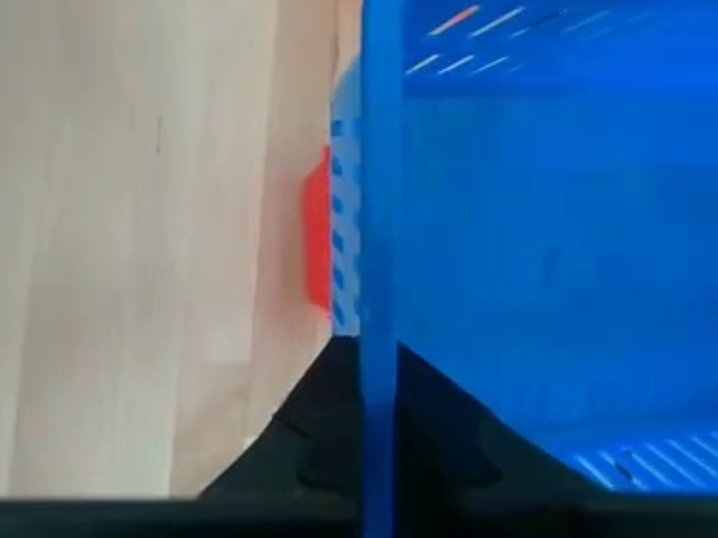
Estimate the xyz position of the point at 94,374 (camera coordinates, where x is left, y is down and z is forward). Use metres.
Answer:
(0.158, 0.063, 0.350)

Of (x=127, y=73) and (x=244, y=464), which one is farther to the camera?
(x=127, y=73)

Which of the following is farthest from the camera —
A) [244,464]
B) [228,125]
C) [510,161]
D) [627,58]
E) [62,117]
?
[228,125]

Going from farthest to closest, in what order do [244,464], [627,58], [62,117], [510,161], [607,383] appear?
[62,117]
[607,383]
[510,161]
[627,58]
[244,464]

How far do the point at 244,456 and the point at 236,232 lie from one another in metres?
0.350

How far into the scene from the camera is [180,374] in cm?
37.9

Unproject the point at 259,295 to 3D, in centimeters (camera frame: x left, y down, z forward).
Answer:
(6.8, 1.8, 41.1)

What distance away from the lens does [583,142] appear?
7.14 inches

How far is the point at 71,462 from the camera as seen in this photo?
0.339 m

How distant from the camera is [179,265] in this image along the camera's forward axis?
38.2 cm

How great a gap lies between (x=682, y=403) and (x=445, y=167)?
0.373 ft

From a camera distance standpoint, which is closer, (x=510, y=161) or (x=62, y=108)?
(x=510, y=161)

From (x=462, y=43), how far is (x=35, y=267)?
11.87 inches

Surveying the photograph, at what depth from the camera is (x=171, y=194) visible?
1.249 feet

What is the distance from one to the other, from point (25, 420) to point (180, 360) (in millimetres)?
95

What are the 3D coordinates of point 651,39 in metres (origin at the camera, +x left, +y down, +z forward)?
(-0.057, -0.046, 0.128)

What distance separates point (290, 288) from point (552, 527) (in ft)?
1.290

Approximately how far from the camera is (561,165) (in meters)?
0.180

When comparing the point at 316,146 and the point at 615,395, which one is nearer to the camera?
the point at 615,395

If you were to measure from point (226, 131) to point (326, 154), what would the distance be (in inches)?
2.85

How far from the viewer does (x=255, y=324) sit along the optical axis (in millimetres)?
409

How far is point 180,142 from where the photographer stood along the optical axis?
38.5 cm

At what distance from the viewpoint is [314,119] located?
0.439 m
